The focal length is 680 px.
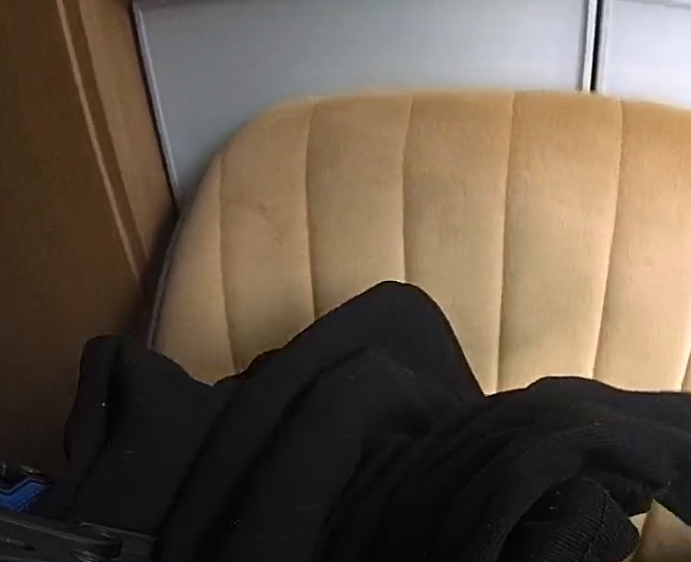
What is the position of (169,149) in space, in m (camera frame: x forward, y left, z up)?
(0.448, 0.117, 0.090)

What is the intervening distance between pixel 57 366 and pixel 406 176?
339mm

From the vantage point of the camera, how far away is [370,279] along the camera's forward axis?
36.3 centimetres

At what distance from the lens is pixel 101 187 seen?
1.360ft

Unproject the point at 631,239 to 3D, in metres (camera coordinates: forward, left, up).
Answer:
(0.318, -0.137, 0.024)

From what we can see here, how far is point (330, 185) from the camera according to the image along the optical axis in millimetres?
358

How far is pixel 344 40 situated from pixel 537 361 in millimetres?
209

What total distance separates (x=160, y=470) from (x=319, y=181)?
0.23 metres

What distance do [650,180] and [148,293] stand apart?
1.072 feet

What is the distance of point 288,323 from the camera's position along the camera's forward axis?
1.235 feet

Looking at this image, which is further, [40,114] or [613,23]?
[40,114]

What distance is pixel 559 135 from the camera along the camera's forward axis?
1.059 ft

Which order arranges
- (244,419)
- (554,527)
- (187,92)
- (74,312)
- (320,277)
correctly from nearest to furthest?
(554,527)
(244,419)
(320,277)
(187,92)
(74,312)

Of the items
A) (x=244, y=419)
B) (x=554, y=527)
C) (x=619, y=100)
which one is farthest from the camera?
(x=619, y=100)

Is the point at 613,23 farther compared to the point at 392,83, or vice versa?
the point at 392,83

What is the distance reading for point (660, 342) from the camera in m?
0.33

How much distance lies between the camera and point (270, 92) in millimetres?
409

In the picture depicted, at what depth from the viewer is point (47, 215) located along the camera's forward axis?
1.430 ft

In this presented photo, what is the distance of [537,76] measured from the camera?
36.1 centimetres

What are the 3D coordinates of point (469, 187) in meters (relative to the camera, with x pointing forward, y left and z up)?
(0.335, -0.059, 0.047)

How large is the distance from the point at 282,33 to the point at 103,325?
0.24 metres

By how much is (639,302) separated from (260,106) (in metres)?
0.25

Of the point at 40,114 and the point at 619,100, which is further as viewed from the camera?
the point at 40,114
